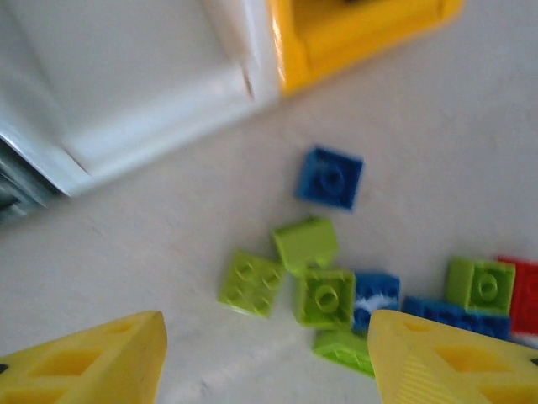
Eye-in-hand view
1. In which horizontal direction in the image should the gripper be moved to line up with the blue brick at <329, 178>?
right
2. From the camera's view, does the gripper sit left or right of the longer lime brick at <479, 285>?
left
3. Does the gripper undershoot the blue brick at <329, 178> with its fingertips when it advances 58 millimetres in its pointing direction? True or false?
true
